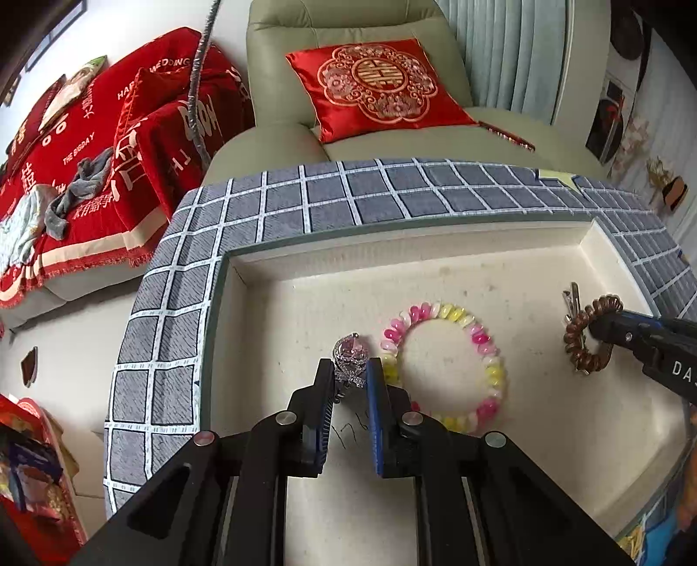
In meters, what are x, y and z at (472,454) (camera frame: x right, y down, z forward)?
(0.036, 0.047, 0.064)

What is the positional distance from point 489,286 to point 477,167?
17.6 centimetres

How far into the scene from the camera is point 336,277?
16.6cm

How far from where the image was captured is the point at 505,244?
0.548 feet

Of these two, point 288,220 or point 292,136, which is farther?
point 292,136

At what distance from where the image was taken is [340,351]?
13.3cm

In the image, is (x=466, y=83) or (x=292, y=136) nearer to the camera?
(x=292, y=136)

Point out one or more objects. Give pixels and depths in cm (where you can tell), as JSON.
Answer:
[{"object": "cream tray", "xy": [435, 243], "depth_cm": 16.0}, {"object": "pink-stoned ring", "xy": [349, 355]}, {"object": "bead bracelet", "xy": [444, 365]}]

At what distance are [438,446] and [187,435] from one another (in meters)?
0.133

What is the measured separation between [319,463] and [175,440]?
10.8 centimetres

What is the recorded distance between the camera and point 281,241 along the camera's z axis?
147mm

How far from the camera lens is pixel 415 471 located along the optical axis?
62mm

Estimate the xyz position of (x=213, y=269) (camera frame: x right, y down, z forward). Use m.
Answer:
(-0.106, -0.022, 0.185)

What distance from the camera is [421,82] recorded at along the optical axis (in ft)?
1.705

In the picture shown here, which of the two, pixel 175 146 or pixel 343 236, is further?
pixel 175 146

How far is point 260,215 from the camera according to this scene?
0.218 metres

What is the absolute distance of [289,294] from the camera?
0.530 ft

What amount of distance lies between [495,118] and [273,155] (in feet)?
2.115
